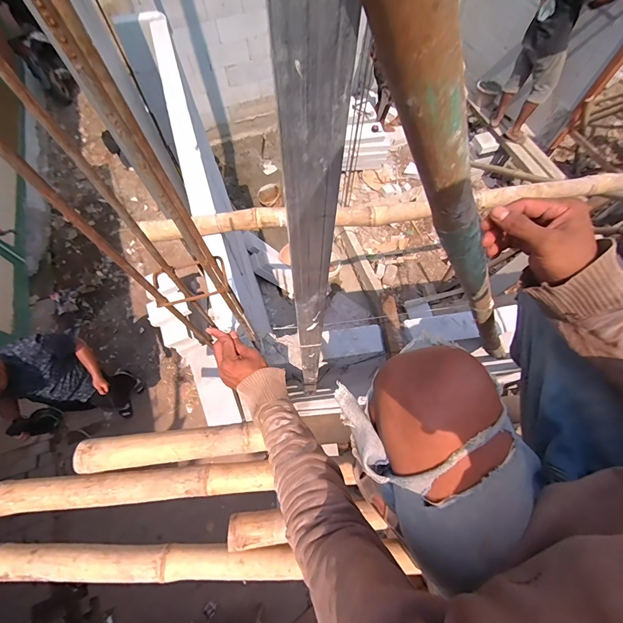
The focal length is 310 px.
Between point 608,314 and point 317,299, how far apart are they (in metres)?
0.30

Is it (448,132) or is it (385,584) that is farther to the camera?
(385,584)

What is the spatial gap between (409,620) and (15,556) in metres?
0.74

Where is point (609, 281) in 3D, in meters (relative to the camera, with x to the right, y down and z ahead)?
(0.294, -0.030, 0.308)

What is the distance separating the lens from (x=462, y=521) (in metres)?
0.28

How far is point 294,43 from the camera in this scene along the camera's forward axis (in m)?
0.13

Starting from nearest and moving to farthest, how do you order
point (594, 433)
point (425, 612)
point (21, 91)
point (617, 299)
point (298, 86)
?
point (298, 86), point (21, 91), point (425, 612), point (617, 299), point (594, 433)

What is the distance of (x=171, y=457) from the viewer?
0.61 m

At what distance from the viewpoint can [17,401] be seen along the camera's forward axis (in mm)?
1706

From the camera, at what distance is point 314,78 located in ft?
0.46

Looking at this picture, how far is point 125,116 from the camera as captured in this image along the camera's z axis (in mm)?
232

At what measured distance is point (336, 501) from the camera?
384mm

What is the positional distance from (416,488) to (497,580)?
81mm

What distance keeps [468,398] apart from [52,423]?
2255 millimetres

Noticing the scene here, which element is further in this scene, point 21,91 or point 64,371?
point 64,371

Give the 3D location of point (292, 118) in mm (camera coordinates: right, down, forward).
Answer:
(-9, -98, 158)

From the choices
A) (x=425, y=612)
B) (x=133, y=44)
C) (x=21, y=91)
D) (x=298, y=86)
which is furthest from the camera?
(x=133, y=44)

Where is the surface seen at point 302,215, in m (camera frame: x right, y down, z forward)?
(-0.007, -0.070, 0.227)

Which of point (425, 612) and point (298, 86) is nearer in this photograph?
point (298, 86)

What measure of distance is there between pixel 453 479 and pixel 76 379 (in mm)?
2247

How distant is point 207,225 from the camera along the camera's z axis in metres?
0.88

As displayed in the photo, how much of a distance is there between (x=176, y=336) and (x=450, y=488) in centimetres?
247.8

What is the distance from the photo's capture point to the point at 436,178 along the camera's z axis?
19.3cm
